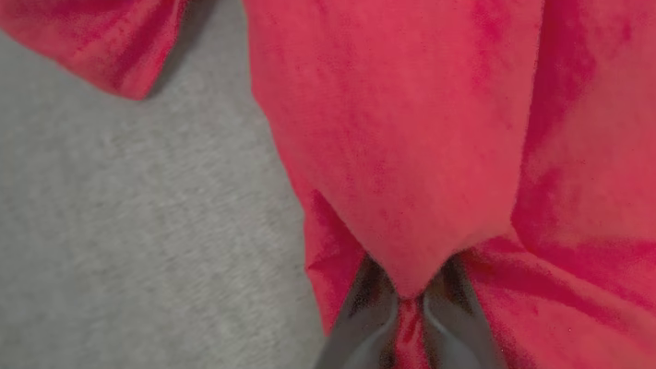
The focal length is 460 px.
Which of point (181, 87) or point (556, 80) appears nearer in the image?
point (556, 80)

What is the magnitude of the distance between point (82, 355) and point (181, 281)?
0.033 m

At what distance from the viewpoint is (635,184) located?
91 millimetres

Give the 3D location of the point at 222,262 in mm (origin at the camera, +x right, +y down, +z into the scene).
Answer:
(-26, 19, 121)

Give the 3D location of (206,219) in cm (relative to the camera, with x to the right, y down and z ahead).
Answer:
(-3.0, 0.9, 12.1)

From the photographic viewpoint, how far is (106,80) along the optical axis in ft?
0.389

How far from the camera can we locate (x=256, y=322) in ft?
0.397

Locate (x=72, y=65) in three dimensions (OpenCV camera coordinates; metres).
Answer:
(-0.059, -0.028, 0.114)

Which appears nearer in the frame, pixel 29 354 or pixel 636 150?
pixel 636 150

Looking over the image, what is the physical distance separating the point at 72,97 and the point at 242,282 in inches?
2.49

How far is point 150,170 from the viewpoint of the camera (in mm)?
122

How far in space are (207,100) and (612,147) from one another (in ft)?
0.315

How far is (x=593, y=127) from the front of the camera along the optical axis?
0.305 ft

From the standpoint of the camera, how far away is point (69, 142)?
0.409 feet

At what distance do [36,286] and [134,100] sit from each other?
0.180 ft

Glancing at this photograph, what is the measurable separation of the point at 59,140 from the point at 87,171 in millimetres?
10

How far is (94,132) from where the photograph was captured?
0.123m

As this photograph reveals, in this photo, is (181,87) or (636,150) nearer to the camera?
(636,150)

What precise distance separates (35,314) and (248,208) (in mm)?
63

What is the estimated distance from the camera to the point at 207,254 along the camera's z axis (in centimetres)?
12.1

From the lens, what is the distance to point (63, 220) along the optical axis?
0.127 metres
